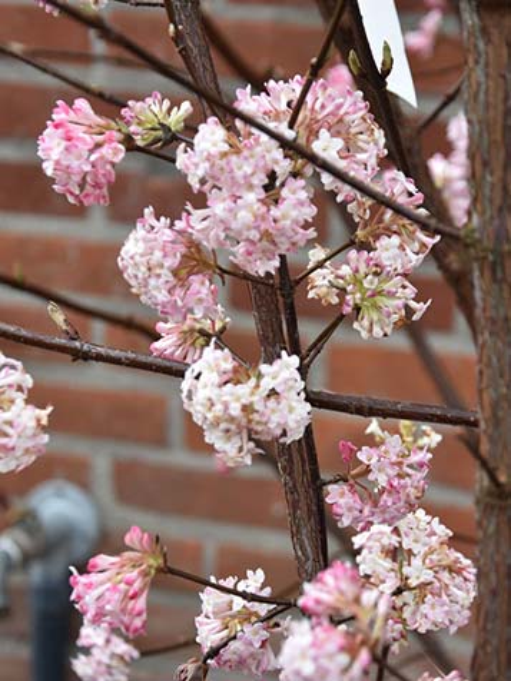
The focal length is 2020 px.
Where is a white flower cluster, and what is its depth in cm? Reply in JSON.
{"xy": [245, 404], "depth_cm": 97.3}
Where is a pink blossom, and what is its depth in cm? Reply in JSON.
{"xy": [418, 572], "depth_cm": 104.2}
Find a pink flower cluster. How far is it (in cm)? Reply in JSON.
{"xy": [246, 196], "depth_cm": 96.7}
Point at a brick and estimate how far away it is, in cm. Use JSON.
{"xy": [199, 494], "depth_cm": 232.9}
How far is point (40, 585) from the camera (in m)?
2.325
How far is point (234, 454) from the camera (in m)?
0.982
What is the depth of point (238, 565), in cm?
233.2
